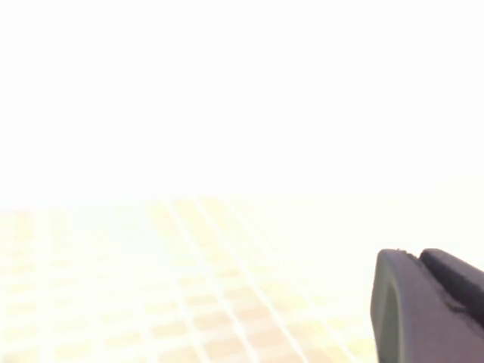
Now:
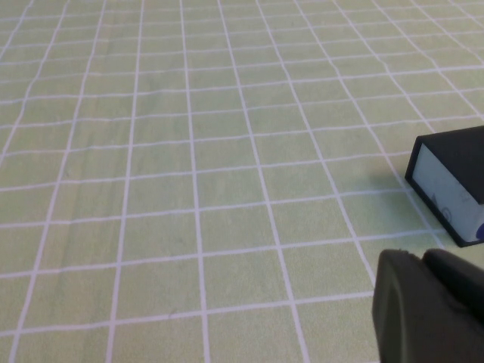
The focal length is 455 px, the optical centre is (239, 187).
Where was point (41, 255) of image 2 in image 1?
out of view
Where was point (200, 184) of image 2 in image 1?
out of view
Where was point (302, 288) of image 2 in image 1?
out of view
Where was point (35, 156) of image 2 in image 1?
out of view
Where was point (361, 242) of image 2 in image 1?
out of view
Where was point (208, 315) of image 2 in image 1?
out of view
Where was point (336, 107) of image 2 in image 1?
out of view
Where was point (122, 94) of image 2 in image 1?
out of view
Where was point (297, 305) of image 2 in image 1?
out of view
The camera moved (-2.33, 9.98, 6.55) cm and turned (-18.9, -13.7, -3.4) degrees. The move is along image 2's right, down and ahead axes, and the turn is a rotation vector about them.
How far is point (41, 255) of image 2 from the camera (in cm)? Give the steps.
Match in image 1: out of view, so can't triangulate
Depth ≈ 29.0 cm
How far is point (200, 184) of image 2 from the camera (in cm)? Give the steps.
Match in image 1: out of view, so can't triangulate
Depth ≈ 33.7 cm
